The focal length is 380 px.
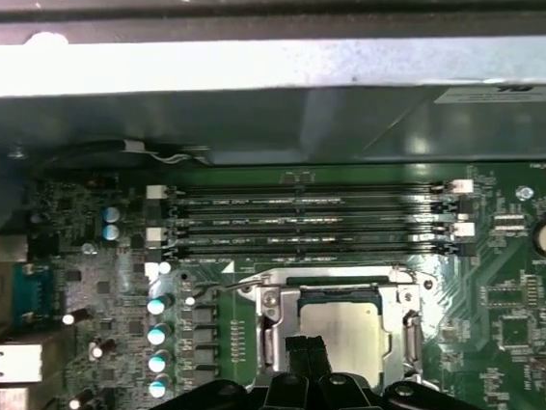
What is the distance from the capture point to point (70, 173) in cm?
19.9

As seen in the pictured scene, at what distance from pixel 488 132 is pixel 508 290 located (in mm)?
103

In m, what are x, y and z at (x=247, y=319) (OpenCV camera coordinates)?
(-0.013, 0.059, 0.198)

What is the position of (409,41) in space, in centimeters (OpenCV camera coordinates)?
(1.8, -2.2, 5.0)

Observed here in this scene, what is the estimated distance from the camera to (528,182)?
0.196 meters

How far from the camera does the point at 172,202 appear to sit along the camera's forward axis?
0.633ft

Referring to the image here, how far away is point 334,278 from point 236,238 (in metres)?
0.054

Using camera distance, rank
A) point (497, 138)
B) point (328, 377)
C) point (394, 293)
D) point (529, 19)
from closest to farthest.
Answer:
point (529, 19) < point (328, 377) < point (497, 138) < point (394, 293)

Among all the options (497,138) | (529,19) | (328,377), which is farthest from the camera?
(497,138)

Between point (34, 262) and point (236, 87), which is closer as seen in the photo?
point (236, 87)

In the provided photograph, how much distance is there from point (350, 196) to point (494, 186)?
0.076m

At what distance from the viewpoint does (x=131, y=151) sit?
15.9cm

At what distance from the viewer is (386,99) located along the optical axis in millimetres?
95

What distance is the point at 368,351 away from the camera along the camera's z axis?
188 millimetres

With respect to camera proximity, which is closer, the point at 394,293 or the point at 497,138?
the point at 497,138

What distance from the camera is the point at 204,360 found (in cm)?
19.2

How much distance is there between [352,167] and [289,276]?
6.5 cm

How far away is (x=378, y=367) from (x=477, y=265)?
73mm

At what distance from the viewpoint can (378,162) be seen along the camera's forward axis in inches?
7.72

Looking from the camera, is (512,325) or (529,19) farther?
(512,325)

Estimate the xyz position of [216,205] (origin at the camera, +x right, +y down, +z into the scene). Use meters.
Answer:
(-0.029, 0.000, 0.199)

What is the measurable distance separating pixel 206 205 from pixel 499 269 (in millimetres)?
156

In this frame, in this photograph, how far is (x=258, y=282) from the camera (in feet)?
0.644
